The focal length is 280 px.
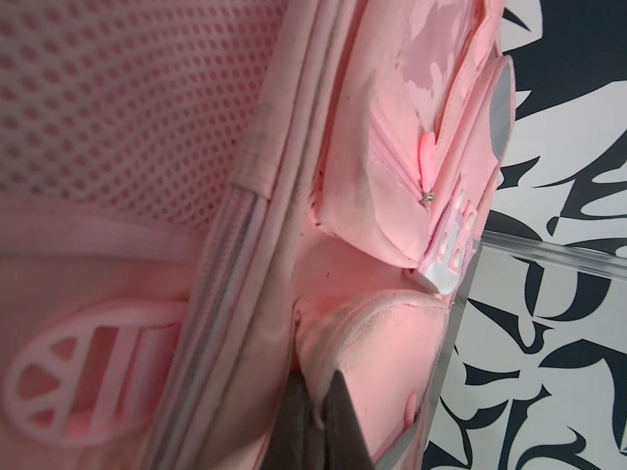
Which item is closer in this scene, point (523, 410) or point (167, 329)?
point (167, 329)

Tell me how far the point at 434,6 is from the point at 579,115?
0.345 metres

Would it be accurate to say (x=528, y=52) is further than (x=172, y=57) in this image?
Yes

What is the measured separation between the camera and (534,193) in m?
0.499

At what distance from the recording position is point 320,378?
0.078 m

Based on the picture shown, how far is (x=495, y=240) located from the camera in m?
0.707

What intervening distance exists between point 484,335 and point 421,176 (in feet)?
2.288

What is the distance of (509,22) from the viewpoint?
26.1 centimetres

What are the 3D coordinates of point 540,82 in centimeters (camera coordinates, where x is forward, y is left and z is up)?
(30.6, -24.6, 15.5)

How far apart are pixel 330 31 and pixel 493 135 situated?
8.42 inches

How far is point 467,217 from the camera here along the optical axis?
0.685 ft

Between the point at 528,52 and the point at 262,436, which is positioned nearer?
the point at 262,436

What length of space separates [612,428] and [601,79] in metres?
0.607

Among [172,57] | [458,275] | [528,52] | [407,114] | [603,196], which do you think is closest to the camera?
[172,57]

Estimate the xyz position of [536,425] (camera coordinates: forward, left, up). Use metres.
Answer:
(0.591, -0.454, -0.364)

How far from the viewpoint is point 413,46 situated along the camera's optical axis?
9.7 cm

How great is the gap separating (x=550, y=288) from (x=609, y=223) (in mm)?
197

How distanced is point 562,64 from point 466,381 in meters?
0.627

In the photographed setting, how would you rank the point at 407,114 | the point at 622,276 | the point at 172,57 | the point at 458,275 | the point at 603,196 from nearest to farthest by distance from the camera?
the point at 172,57, the point at 407,114, the point at 458,275, the point at 603,196, the point at 622,276

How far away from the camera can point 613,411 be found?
543 millimetres

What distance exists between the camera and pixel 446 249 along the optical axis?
18.5cm

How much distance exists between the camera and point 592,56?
0.264 metres

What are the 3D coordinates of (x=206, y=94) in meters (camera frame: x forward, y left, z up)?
(0.059, 0.023, 0.028)
